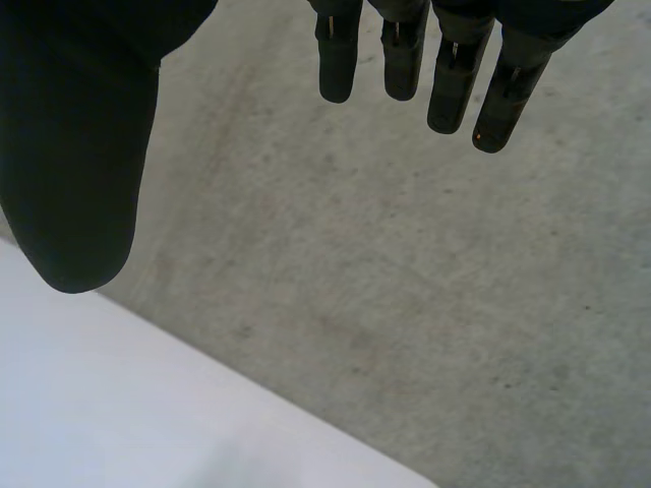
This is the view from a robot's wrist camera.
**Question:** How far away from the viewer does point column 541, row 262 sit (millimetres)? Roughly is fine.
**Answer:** 643

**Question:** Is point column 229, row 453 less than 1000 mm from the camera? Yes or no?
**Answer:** Yes.

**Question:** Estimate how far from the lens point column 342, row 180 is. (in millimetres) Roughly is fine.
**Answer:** 666

